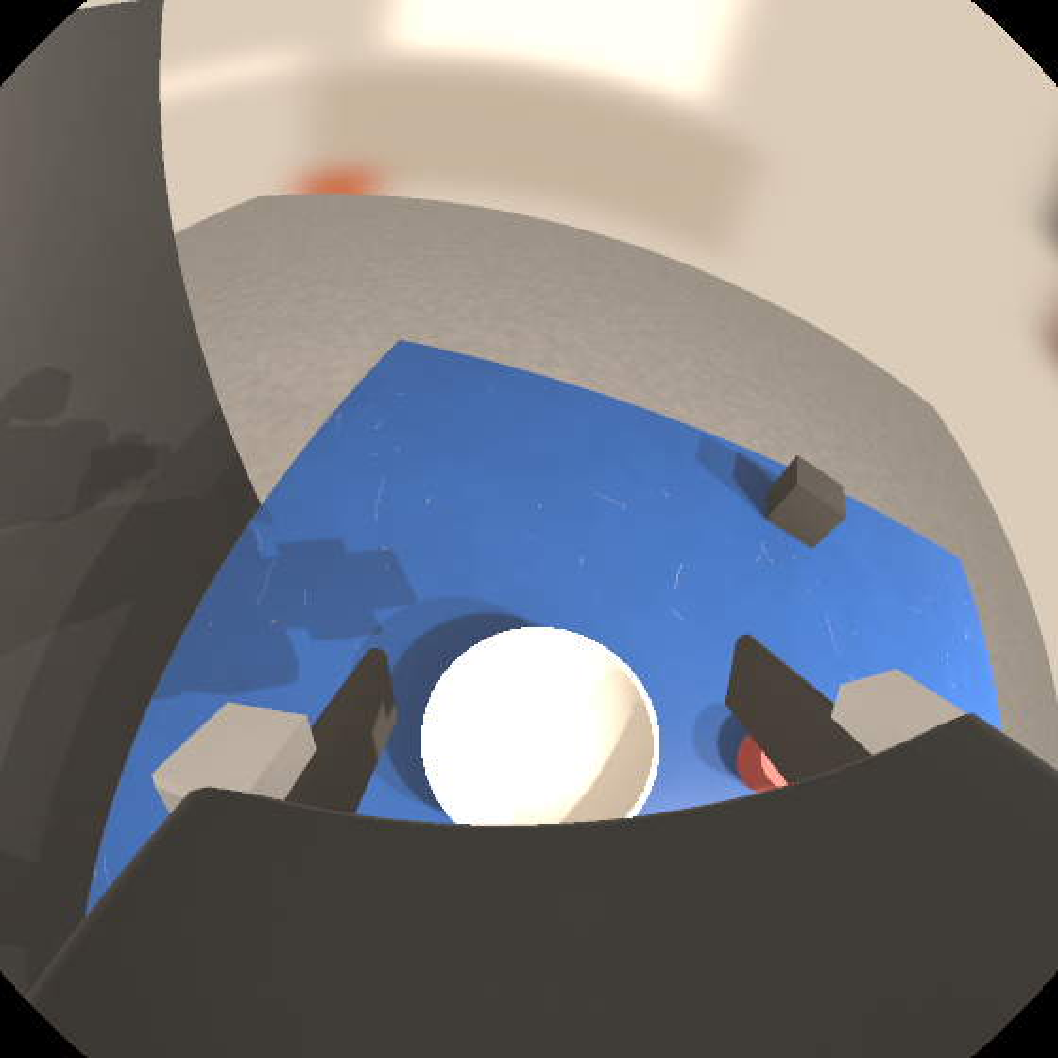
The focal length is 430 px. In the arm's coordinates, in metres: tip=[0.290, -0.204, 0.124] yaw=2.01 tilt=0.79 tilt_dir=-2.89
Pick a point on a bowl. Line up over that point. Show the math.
Bowl: pixel (539, 732)
Going straight down, the gripper lands at: (505, 741)
Gap right in the picture ≈ 0.016 m
Gap up in the picture ≈ 0.004 m
Picture right, in the arm's axes = (cos(yaw), sin(yaw)) = (cos(2.01), sin(2.01)) = (-0.425, 0.905)
Picture up, in the arm's axes = (-sin(yaw), cos(yaw)) = (-0.905, -0.425)
Move = gap right × picture right + gap up × picture up = 0.016 × (-0.425, 0.905) + 0.004 × (-0.905, -0.425) = (-0.010, 0.013) m
Goal = tip + move = (0.290, -0.204) + (-0.010, 0.013) = (0.280, -0.191) m
Length of the move = √((-0.010)² + 0.013²) = 0.016 m
Lined up before the move (within 0.02 m)? 0.016 < 0.02, so yes
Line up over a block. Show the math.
Block: pixel (805, 503)
Going straight down, the gripper lands at: (505, 741)
Gap right in the picture ≈ 0.223 m
Gap up in the picture ≈ 0.145 m
Picture right, in the arm's axes = (cos(yaw), sin(yaw)) = (cos(2.01), sin(2.01)) = (-0.425, 0.905)
Picture up, in the arm's axes = (-sin(yaw), cos(yaw)) = (-0.905, -0.425)
Move = gap right × picture right + gap up × picture up = 0.223 × (-0.425, 0.905) + 0.145 × (-0.905, -0.425) = (-0.226, 0.140) m
Goal = tip + move = (0.290, -0.204) + (-0.226, 0.140) = (0.064, -0.064) m
Length of the move = √((-0.226)² + 0.140²) = 0.266 m
Lined up before the move (within 0.02 m)? 0.266 ≥ 0.02, so no
